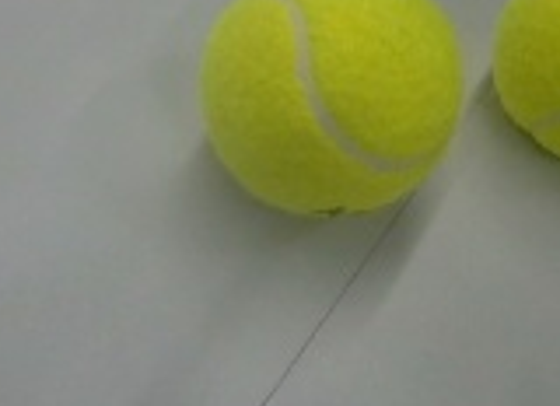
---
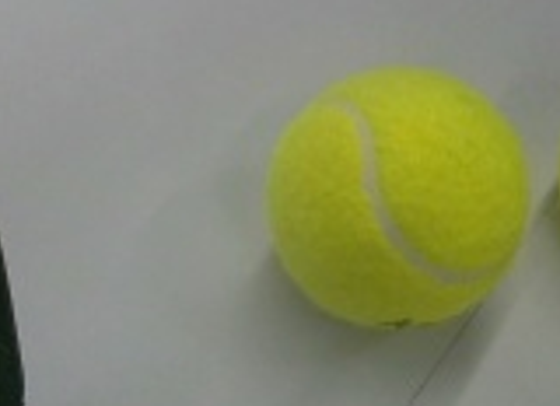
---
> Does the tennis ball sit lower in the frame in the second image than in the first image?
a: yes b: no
a: yes
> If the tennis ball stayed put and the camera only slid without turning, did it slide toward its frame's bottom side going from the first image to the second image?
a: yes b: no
b: no
